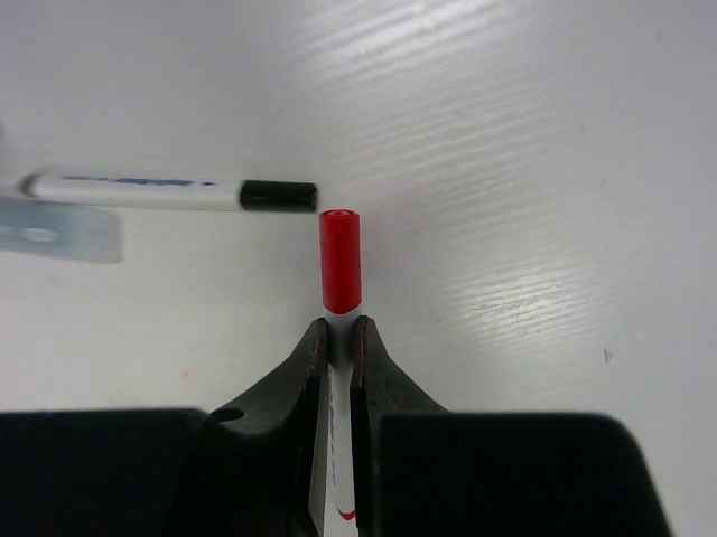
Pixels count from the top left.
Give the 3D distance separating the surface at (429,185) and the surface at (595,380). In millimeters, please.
My estimate is 121 mm.
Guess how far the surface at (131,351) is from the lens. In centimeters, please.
I'd estimate 21.3 cm.
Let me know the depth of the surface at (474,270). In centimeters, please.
That's 19.2 cm.
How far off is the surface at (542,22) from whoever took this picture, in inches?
Its depth is about 6.4 in.
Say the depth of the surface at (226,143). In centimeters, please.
Close to 18.1 cm.
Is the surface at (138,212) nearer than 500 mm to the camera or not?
yes
